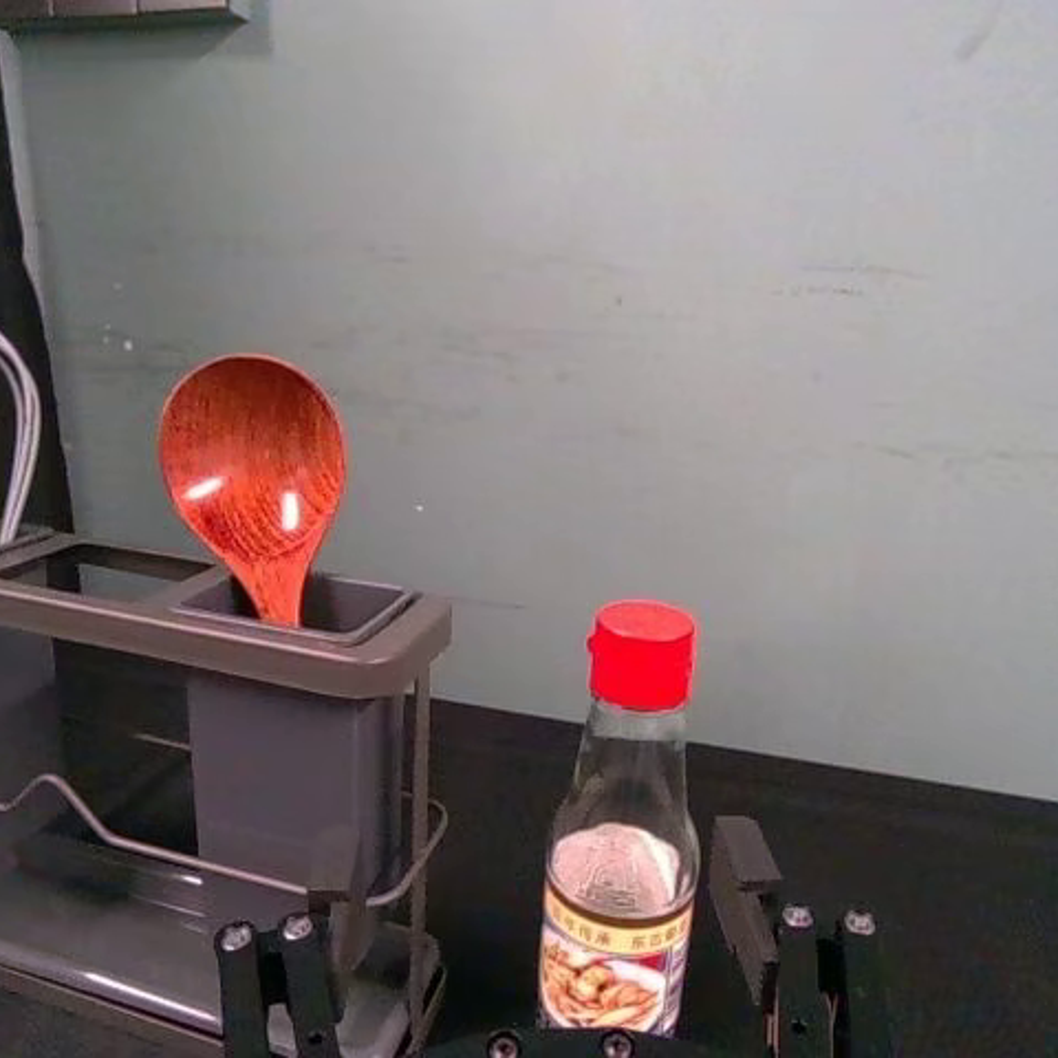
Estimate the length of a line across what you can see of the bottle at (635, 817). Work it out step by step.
Actual span ≈ 3.9 cm
Opposite edges: (558, 810), (692, 823)
Apparent span = sqrt((692 - 558)^2 + (823 - 810)^2) = 135 px
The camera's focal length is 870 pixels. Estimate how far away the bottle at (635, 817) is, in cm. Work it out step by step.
Distance from the camera = focal length * actual span / apparent span = 870 * 3.9 / 135 = 25.1 cm
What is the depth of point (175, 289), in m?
0.865
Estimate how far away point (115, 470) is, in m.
0.940
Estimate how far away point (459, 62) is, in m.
0.734
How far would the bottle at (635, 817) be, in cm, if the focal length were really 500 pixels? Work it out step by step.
Distance from the camera = focal length * actual span / apparent span = 500 * 3.9 / 135 = 14.4 cm
